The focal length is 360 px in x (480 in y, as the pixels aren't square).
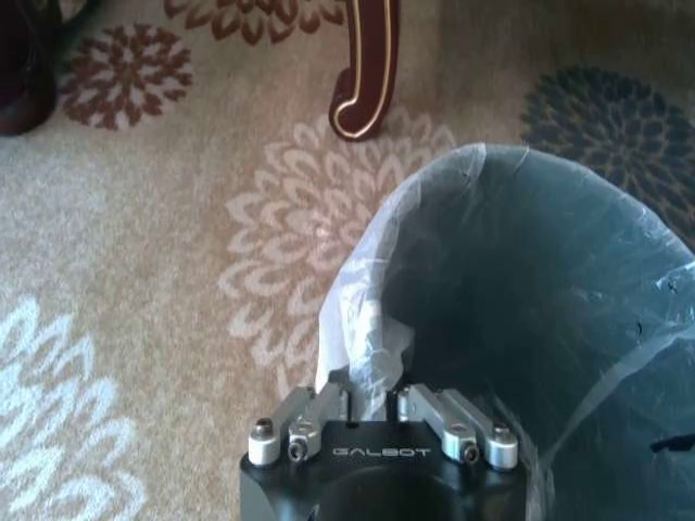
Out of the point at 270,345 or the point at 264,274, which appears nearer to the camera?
the point at 270,345

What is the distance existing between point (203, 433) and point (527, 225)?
1.255ft

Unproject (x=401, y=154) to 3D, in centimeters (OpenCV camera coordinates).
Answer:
(8.4, -13.9, 61.2)

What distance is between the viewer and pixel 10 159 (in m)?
0.55

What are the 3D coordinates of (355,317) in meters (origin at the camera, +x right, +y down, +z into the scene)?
(0.002, 0.023, 0.197)

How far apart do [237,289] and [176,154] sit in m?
0.23

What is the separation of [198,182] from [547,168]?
505 millimetres

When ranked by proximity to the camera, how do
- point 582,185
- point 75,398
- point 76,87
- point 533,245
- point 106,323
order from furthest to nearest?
point 76,87, point 106,323, point 75,398, point 533,245, point 582,185

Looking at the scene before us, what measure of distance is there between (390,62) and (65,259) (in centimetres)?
50.7

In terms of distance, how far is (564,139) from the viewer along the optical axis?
64.7cm

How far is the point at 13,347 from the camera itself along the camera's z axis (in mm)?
437

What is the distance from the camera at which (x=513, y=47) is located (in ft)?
2.43

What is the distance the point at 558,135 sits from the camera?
2.130 feet

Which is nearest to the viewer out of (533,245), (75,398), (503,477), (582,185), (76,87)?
(503,477)

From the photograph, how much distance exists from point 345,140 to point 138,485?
1.549 feet

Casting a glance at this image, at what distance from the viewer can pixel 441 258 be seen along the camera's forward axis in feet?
0.82

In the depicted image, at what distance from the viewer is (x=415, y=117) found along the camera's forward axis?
0.65 metres

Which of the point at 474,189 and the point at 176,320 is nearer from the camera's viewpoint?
the point at 474,189

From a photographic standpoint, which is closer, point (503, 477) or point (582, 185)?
point (503, 477)

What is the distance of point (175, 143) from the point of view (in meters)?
0.59

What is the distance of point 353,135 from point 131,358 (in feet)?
1.36

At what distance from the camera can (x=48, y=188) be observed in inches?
21.06

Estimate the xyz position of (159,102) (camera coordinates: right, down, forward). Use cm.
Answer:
(-34.3, -21.1, 62.2)
